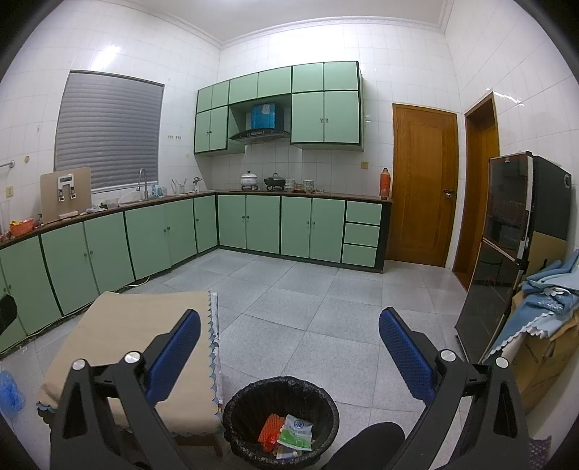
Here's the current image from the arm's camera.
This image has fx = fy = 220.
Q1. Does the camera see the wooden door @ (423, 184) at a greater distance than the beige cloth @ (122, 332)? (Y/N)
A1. Y

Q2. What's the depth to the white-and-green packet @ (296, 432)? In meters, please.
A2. 0.594

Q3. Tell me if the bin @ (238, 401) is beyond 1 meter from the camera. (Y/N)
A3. N

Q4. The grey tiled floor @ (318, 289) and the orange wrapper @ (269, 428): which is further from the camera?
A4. grey tiled floor

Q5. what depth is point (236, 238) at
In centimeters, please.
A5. 286.0

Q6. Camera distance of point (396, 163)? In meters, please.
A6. 2.409

